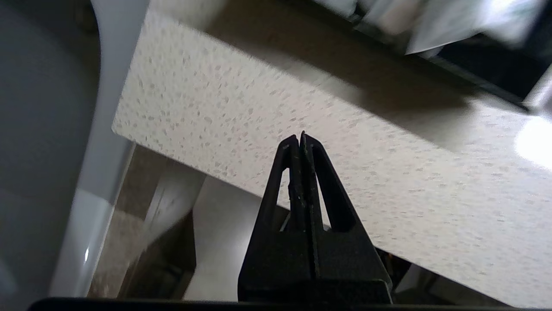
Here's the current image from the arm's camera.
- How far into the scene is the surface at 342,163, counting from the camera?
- 24.4 cm.
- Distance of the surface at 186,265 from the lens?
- 134.2 cm.
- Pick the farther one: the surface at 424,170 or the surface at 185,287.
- The surface at 185,287.
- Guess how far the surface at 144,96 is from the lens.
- 23.3 cm.
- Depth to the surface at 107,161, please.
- 47.4 cm.
